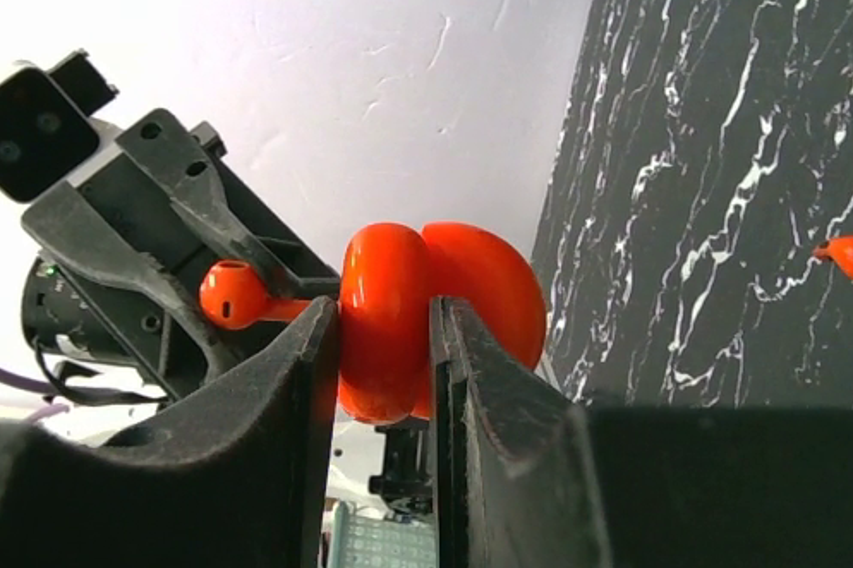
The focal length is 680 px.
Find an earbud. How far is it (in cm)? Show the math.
Location: (230, 296)
Edge pixels: (230, 331), (262, 279)
Size in pixels = sqrt((262 - 230)^2 + (331 - 279)^2) = 61 px
Actual size ≈ 1.4 cm
Distance from the camera = focal length * actual size / size in pixels = 680 * 1.4 / 61 = 15.6 cm
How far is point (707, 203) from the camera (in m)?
0.384
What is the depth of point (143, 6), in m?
0.701
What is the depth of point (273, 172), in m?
0.767
